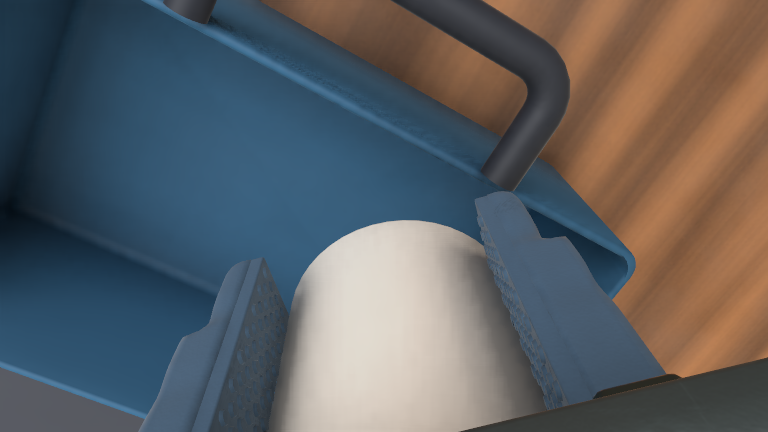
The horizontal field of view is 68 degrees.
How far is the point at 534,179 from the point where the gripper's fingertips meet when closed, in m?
0.085

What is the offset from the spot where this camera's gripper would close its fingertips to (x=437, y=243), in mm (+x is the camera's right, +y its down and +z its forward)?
(15, -4, -4)

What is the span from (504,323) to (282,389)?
0.050 m

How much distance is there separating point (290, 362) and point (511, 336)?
0.049 m

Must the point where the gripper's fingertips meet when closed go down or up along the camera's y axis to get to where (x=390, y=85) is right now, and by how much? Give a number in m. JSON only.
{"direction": "up", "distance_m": 0.062}

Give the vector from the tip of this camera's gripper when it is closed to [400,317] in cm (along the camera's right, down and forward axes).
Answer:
(0.5, 0.9, -3.5)

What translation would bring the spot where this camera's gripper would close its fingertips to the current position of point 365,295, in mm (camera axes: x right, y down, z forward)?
(-3, 6, -24)

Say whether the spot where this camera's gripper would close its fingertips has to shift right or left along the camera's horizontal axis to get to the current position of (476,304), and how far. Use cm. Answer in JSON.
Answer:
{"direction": "right", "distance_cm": 2.2}

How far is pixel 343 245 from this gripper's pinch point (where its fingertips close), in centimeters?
1.0

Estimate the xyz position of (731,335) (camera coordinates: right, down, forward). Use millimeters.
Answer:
(192, 66, 316)

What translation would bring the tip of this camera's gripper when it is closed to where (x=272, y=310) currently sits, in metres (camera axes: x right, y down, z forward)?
(-0.027, 0.012, -0.007)

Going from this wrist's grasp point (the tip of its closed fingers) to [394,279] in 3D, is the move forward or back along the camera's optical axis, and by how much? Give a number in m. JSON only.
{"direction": "back", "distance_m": 0.021}

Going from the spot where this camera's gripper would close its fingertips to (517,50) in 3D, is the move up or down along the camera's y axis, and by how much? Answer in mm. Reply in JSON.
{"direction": "up", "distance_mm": 56}

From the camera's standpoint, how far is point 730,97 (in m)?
0.260

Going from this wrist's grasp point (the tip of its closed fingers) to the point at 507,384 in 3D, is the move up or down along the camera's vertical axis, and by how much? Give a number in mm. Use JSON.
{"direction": "down", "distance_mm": 19}

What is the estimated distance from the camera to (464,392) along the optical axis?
0.097m

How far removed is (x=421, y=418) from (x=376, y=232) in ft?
0.227

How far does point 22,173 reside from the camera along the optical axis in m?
0.257

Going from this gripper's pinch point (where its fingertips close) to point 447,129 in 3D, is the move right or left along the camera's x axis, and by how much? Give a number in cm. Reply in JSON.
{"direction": "right", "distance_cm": 2.4}

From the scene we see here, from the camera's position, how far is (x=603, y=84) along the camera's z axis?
25.5cm
